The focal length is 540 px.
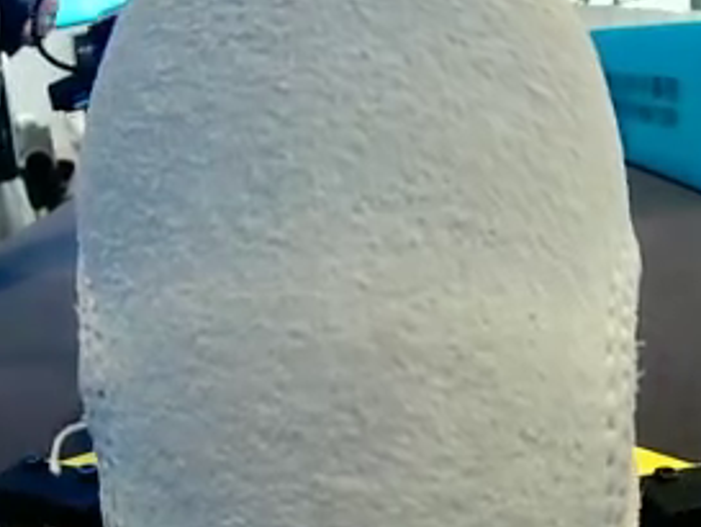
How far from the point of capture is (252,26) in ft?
0.159

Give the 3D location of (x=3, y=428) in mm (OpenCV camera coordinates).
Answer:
(-139, 67, 177)

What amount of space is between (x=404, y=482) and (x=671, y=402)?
15.4 centimetres

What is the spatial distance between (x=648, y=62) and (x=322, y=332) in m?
0.498

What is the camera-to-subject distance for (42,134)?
317.4cm

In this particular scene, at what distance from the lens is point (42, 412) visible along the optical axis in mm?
188

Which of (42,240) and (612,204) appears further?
(42,240)

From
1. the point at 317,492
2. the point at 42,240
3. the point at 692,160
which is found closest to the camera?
the point at 317,492

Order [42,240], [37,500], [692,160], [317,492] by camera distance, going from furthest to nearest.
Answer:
[42,240], [692,160], [37,500], [317,492]

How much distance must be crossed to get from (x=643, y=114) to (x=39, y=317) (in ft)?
1.697

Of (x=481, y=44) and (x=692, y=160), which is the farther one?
(x=692, y=160)

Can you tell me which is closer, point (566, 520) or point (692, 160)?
point (566, 520)

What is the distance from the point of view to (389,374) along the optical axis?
46mm

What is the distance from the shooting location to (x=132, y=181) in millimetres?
50

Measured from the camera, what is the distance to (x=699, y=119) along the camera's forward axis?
36.1 cm

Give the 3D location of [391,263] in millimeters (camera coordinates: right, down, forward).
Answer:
(4, 0, 47)

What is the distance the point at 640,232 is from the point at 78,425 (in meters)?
0.324

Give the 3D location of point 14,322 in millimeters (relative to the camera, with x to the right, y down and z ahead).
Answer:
(-200, 37, 275)

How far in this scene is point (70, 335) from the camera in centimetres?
25.6

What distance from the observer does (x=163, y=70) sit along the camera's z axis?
0.049 meters

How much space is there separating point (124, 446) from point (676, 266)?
28.6 cm

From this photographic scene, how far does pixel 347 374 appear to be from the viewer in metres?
0.046
